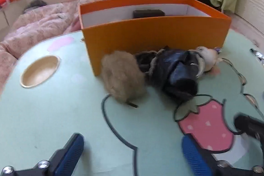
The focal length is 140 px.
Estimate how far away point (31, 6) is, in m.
0.863
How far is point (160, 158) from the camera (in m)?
0.110
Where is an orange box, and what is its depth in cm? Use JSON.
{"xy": [155, 34], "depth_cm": 15.2}
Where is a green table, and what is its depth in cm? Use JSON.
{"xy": [64, 127], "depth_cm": 12.9}
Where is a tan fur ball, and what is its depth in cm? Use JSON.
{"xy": [122, 79], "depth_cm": 12.7}
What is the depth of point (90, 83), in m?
0.167
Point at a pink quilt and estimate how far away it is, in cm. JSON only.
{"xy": [37, 22], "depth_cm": 53.7}
